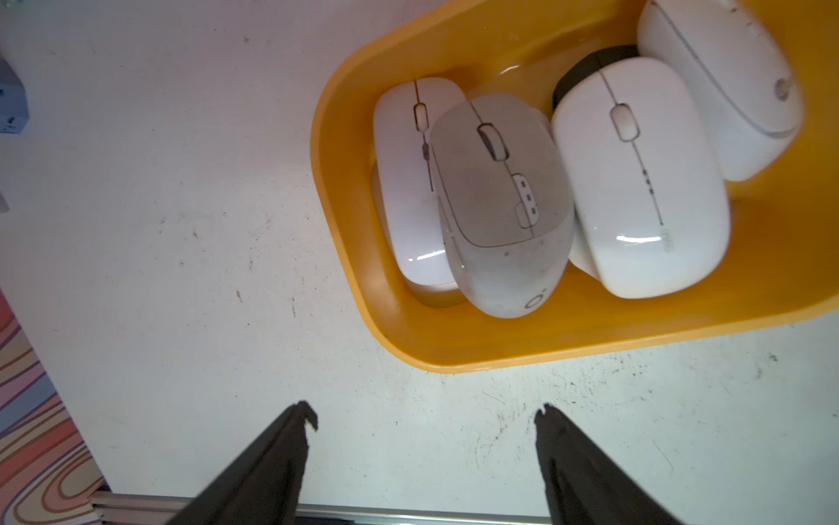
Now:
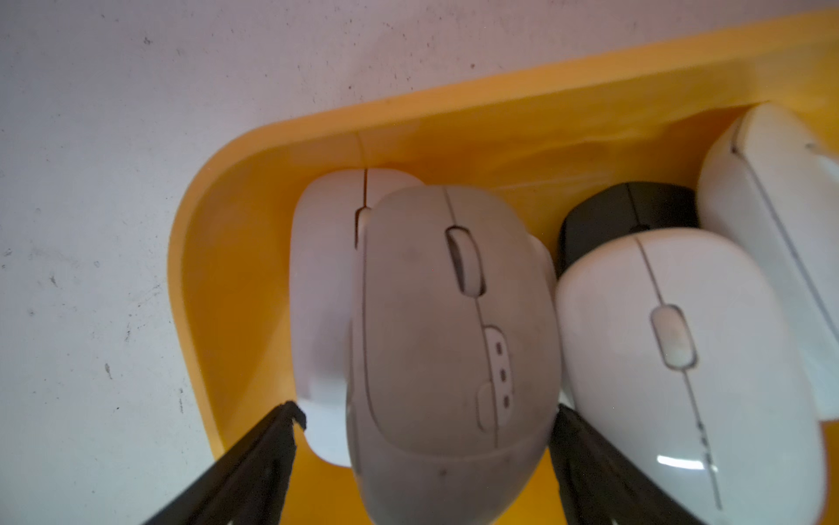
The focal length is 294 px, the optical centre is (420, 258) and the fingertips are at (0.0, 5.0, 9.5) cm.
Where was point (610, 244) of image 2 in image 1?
[583, 80]
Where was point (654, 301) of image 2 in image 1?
[611, 104]
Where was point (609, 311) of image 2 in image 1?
[585, 118]
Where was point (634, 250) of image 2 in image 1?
[598, 77]
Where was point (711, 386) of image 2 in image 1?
[649, 146]
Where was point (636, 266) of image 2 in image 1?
[597, 86]
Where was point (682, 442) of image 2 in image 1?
[634, 187]
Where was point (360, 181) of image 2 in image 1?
[412, 88]
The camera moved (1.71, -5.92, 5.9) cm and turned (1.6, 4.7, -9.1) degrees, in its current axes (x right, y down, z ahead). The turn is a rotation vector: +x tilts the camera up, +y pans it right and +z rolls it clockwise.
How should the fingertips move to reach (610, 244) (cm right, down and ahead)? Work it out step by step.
Same point in image 1: (583, 80)
Lens distortion: small, but non-square pixels can throw off triangulation
Depth: about 9.0 cm
Right of the camera = (x - centre x) * depth / focal length = (610 - 420) * 9.0 / 294 = 5.8 cm
Down from the camera = (y - centre y) * depth / focal length = (244 - 258) * 9.0 / 294 = -0.4 cm
Offset = (right, down, depth) - fingertips = (5.8, -0.4, 9.0) - (0.0, 5.0, 9.5) = (5.8, -5.4, -0.5) cm
Would closing now pinch that exact spot? no
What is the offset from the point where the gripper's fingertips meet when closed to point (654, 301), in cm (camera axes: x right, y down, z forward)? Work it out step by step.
Same point in image 1: (611, 104)
Lens distortion: small, but non-square pixels can throw off triangulation
Depth: about 8.3 cm
Right of the camera = (x - centre x) * depth / focal length = (654 - 420) * 8.3 / 294 = 6.6 cm
Down from the camera = (y - centre y) * depth / focal length = (301 - 258) * 8.3 / 294 = 1.2 cm
Offset = (right, down, depth) - fingertips = (6.6, 1.2, 8.3) - (0.0, 5.0, 9.5) = (6.6, -3.8, -1.2) cm
Would closing now pinch that exact spot? no
